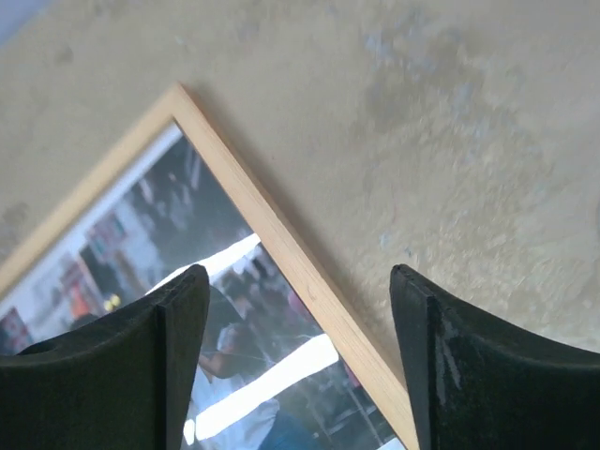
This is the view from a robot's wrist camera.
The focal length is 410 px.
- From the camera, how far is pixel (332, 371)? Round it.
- 27 cm
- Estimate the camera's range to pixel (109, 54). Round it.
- 38 cm
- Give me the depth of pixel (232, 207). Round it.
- 31 cm
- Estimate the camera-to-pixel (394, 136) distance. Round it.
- 28 cm
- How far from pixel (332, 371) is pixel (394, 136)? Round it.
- 16 cm
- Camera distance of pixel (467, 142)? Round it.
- 26 cm
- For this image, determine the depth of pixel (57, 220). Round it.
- 37 cm
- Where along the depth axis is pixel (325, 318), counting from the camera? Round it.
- 27 cm
